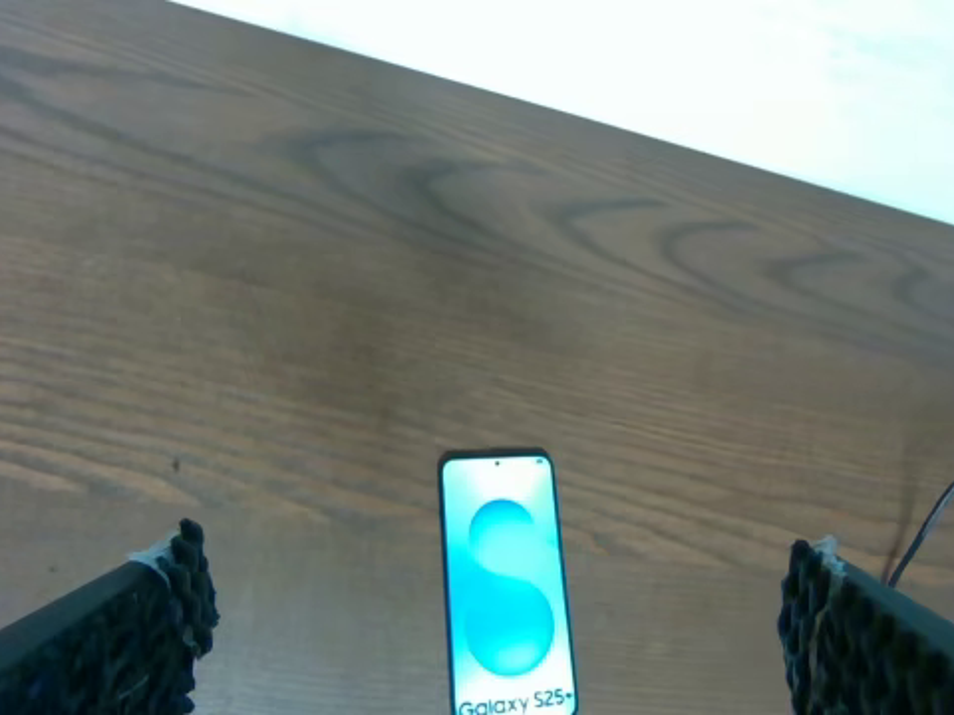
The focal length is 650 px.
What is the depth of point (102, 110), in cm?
42.5
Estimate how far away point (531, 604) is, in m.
0.390
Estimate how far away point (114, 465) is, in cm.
35.8
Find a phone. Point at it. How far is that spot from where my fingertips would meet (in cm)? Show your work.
Where the fingertips would meet: at (497, 586), depth ≈ 9.5 cm
Phone: at (509, 644), depth ≈ 38.0 cm
Ahead = object depth − fingertip depth = 38.0 − 9.5 = 28.5 cm
Right of the fingertips ≈ 0.4 cm
Down from the fingertips ≈ 13.5 cm
Distance = √(ahead² + right² + down²) = √(28.5² + 0.4² + 13.5²) = 31.5 cm
